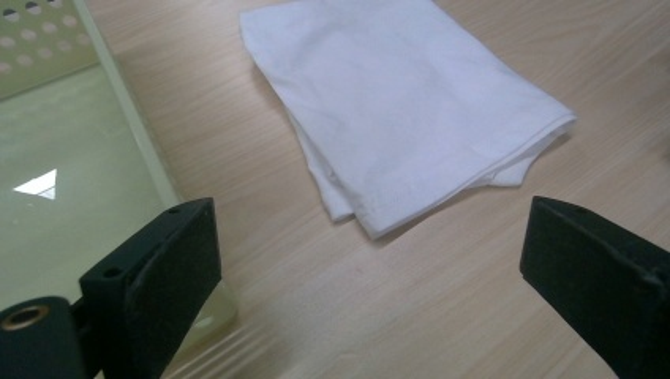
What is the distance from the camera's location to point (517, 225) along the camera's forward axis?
0.20 m

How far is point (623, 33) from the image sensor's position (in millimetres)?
293

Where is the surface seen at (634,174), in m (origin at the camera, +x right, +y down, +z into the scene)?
(0.193, -0.010, 0.220)

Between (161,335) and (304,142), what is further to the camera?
(304,142)

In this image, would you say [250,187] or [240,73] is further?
[240,73]

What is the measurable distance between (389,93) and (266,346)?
184mm

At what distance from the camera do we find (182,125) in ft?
0.84

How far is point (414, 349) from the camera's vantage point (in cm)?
17.2

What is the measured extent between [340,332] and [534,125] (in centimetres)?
17.7

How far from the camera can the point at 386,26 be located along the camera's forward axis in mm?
296

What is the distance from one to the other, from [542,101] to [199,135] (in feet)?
0.79

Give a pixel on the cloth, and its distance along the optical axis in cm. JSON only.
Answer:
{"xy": [403, 101], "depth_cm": 24.6}

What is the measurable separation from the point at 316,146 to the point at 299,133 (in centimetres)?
2.6

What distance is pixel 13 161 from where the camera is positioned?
0.24m

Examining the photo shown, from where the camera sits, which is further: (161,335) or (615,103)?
(615,103)

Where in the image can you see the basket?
(133, 135)

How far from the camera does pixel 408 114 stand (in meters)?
0.24

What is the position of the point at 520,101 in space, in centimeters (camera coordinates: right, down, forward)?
(12.8, -6.1, 23.5)

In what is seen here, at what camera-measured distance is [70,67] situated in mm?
287
